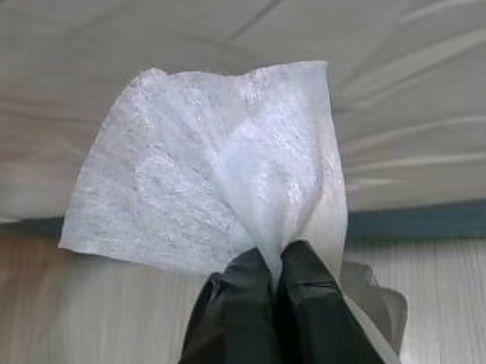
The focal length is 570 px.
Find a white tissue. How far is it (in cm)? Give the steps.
Location: (212, 172)
Edge pixels: (77, 181), (340, 169)
Size in pixels = √((340 - 77)² + (181 - 169)²) = 263 px
Real size ≈ 5.7 cm
Distance from the camera = focal length × real size / size in pixels = 570 × 5.7 / 263 = 12.4 cm
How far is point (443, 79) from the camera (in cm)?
25.1
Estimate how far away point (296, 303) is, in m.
0.08
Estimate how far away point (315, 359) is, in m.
0.07
